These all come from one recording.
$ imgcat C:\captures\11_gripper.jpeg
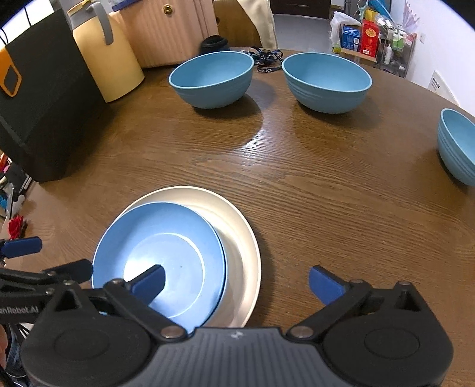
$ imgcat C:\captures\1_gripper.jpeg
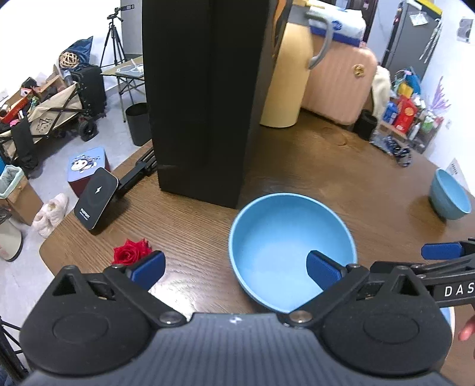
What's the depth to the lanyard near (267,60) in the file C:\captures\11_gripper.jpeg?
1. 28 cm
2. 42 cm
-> 2
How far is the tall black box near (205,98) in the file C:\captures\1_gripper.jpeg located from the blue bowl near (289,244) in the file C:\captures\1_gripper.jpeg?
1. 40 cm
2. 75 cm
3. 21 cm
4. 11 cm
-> 3
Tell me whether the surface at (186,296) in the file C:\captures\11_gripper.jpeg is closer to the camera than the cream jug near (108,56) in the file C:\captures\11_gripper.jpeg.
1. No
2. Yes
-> 2
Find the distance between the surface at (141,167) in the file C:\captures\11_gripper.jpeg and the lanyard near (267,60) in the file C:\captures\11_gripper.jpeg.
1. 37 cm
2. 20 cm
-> 1
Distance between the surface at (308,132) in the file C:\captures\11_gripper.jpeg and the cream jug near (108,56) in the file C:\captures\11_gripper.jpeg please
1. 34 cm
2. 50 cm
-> 2
